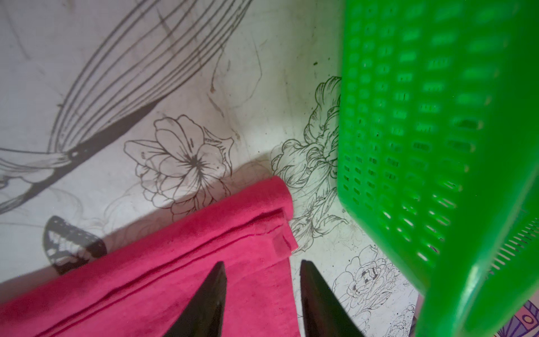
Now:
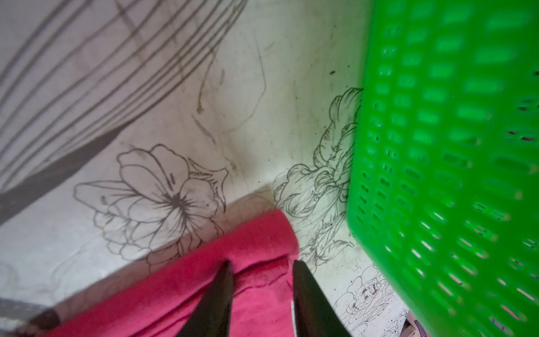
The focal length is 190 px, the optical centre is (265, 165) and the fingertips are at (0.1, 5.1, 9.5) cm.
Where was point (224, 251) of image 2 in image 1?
[231, 206]
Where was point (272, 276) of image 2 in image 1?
[271, 226]
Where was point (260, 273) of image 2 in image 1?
[261, 223]
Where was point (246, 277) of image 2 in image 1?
[249, 227]
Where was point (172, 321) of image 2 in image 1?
[189, 260]
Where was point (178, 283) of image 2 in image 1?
[195, 227]
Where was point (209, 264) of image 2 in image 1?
[219, 216]
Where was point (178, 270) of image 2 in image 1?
[195, 218]
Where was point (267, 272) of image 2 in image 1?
[266, 222]
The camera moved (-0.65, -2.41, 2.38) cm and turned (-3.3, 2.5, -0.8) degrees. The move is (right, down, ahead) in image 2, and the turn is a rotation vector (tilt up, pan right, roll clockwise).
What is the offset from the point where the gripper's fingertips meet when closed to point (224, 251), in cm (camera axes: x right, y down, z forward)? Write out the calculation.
Match in image 1: (231, 206)
Lens distortion: small
Corrected for the turn = (231, 206) rotated by (3.3, -2.5, 0.8) degrees = (222, 194)
Shift in y = 194 - 251 = -57 px
Pixels from centre = 194 - 165 = 29 px
Depth = (focal length * move down - pixels from centre * move ahead) / shift = (190 * (-2.41) - 29 * 2.38) / (-57) = (-457.9 - 69.02) / (-57) = -526.92 / (-57) = 9.2 cm
Right of the camera ~ -2.0 cm
Down from the camera ~ 3.9 cm
From the fingertips = (right, down, depth) - fingertips = (-2.0, 3.9, 9.2) - (0.1, 5.1, 9.5) = (-2.1, -1.2, -0.3) cm
Would the fingertips close on that exact spot? maybe
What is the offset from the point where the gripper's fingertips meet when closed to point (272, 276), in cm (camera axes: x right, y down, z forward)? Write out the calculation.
Match in image 1: (271, 226)
Lens distortion: small
Corrected for the turn = (271, 226) rotated by (3.3, -2.5, 0.8) degrees = (262, 214)
Shift in y = 214 - 276 = -62 px
Pixels from centre = 214 - 165 = 49 px
Depth = (focal length * move down - pixels from centre * move ahead) / shift = (190 * (-2.41) - 49 * 2.38) / (-62) = (-457.9 - 116.62) / (-62) = -574.52 / (-62) = 9.3 cm
Right of the camera ~ 0.4 cm
Down from the camera ~ 5.0 cm
From the fingertips = (right, down, depth) - fingertips = (0.4, 5.0, 9.3) - (0.1, 5.1, 9.5) = (0.3, -0.1, -0.2) cm
Would the fingertips close on that exact spot? yes
